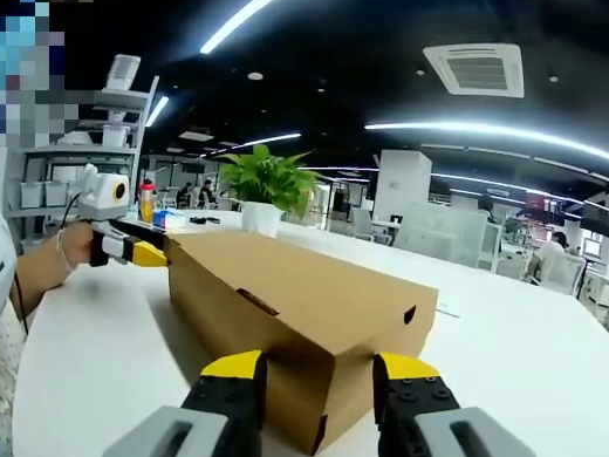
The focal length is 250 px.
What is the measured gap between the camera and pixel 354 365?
0.10m

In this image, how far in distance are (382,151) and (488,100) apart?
125.87 inches

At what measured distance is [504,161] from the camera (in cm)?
377.1

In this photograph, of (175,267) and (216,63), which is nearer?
(175,267)

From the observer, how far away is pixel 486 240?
1905mm

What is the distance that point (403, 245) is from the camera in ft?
3.86

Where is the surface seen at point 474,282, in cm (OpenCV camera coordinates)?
(51.3, 15.7, 60.0)

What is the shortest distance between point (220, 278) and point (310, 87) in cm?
368.7

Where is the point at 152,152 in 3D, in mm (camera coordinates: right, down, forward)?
(-3588, -1842, 4847)

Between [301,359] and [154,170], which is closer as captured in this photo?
[301,359]

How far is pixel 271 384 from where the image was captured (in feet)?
0.41

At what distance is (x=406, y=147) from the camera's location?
4.91 meters

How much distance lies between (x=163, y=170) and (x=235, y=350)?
5.99 metres

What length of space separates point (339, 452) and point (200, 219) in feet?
3.66

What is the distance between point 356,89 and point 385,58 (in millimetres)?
890

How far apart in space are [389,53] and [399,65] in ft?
0.76

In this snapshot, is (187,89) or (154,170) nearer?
(187,89)

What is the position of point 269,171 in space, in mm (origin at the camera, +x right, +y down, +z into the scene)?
(-117, -193, 815)

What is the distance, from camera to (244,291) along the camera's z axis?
0.480 feet

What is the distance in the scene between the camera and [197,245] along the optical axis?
25.1 centimetres

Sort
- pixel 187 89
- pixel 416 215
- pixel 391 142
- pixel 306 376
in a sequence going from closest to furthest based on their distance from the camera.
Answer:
pixel 306 376 → pixel 416 215 → pixel 187 89 → pixel 391 142

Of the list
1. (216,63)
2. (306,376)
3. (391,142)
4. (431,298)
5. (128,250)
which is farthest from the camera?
(391,142)

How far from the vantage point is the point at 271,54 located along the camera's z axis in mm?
2447
